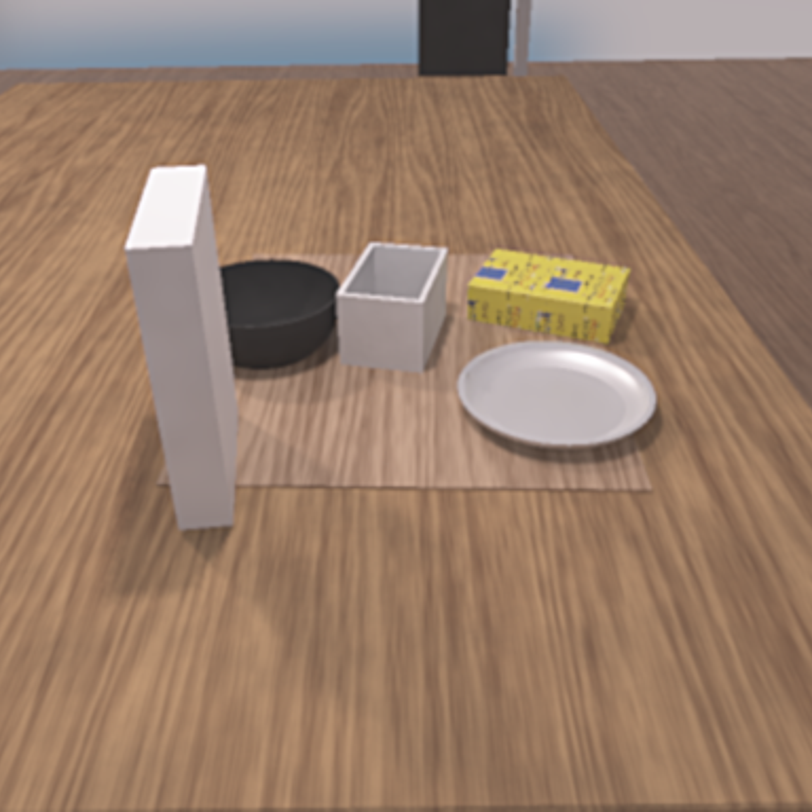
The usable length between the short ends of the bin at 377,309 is 101 millimetres.
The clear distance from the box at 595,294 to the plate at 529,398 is 38 millimetres.
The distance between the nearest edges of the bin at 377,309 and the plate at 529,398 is 39 millimetres.
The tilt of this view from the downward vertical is 57°.
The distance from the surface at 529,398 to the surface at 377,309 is 140 millimetres.
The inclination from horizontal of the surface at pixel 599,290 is 0°.
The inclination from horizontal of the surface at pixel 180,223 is 0°.
